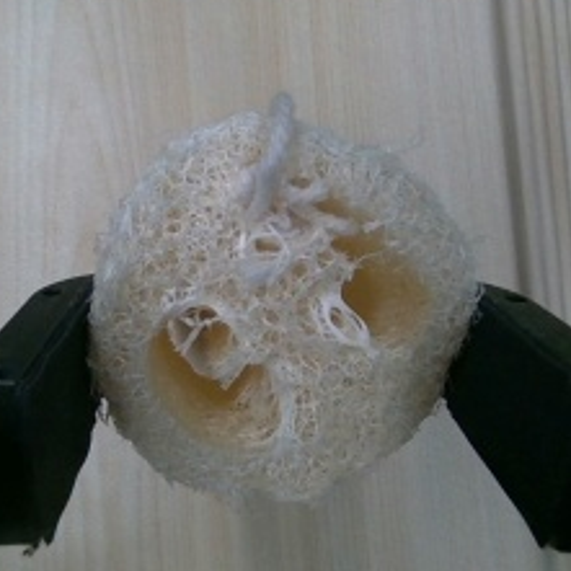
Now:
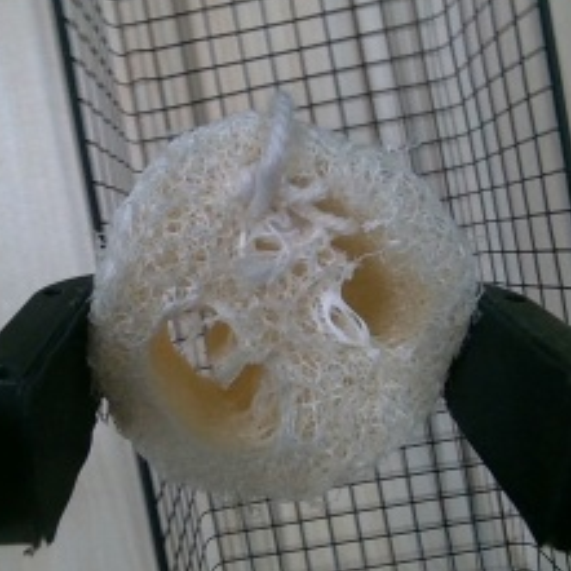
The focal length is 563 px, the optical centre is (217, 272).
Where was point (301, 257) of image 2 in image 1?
moved
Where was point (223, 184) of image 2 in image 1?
moved
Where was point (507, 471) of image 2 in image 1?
on the gripper
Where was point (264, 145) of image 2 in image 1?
moved
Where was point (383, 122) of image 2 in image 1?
out of view
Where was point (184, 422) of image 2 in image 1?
moved
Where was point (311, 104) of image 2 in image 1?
out of view
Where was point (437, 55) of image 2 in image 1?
out of view
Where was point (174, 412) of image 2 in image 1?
moved
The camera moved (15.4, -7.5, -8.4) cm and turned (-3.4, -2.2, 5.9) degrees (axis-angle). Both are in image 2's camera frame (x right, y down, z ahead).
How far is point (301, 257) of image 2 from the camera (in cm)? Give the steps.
Same point in image 1: it moved, so can't triangulate
Estimated depth ≈ 7.2 cm
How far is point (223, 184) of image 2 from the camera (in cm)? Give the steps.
Same point in image 1: it moved, so can't triangulate
Estimated depth ≈ 6.9 cm
